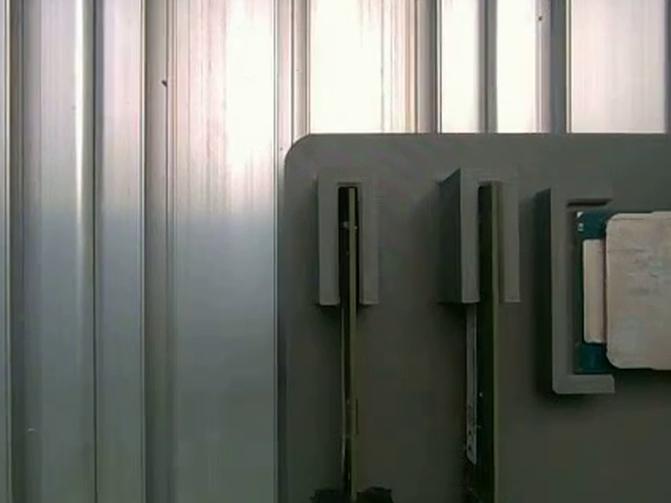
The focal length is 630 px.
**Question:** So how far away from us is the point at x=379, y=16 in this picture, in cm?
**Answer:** 19.5 cm

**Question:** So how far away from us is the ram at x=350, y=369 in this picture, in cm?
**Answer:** 16.7 cm

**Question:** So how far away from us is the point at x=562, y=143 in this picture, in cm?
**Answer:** 18.8 cm

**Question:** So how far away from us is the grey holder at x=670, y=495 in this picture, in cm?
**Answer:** 18.1 cm

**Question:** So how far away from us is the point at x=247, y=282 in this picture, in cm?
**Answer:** 18.5 cm

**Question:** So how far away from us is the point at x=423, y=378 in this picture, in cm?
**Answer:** 17.9 cm

